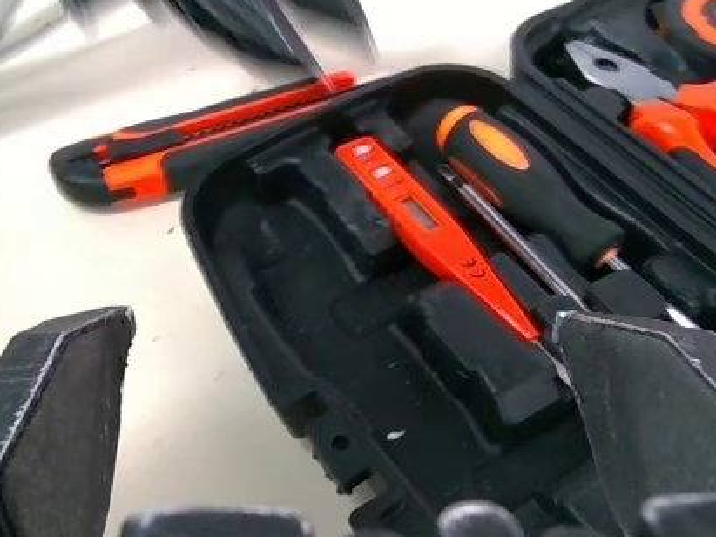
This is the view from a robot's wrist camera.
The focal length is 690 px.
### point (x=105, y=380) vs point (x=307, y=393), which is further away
point (x=307, y=393)

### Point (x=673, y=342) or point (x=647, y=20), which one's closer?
point (x=673, y=342)

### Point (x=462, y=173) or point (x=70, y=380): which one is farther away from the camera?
point (x=462, y=173)

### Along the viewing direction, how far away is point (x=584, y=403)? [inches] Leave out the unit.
3.9

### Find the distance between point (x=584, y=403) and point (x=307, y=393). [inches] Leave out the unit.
4.2

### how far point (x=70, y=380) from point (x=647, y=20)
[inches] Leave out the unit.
12.0

